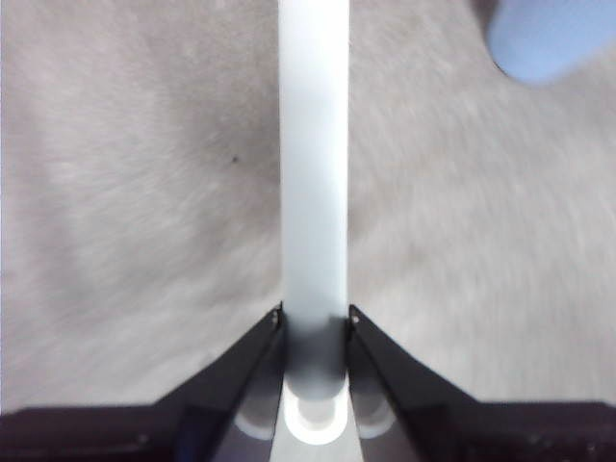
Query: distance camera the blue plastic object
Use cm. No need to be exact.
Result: About 25 centimeters
